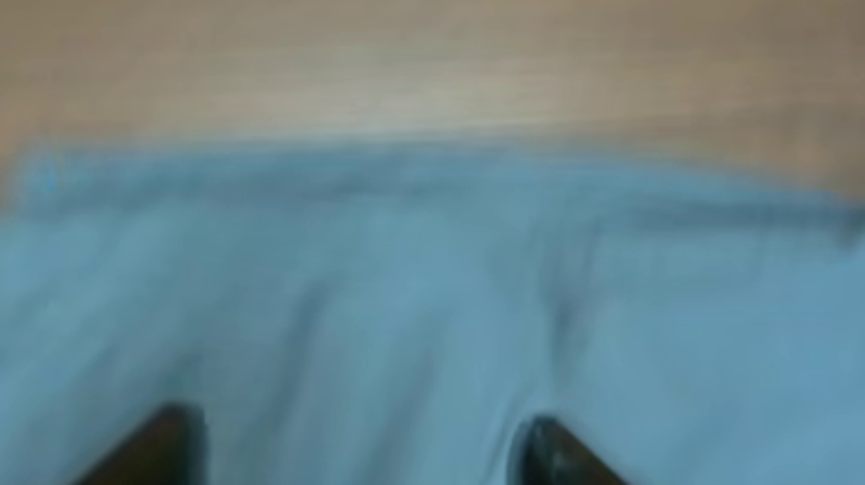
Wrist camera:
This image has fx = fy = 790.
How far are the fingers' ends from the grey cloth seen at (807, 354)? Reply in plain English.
Approximately 35.7 cm.
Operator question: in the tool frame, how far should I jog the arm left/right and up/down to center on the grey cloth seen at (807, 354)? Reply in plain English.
Move the gripper 21.2 cm right and 17.5 cm down.
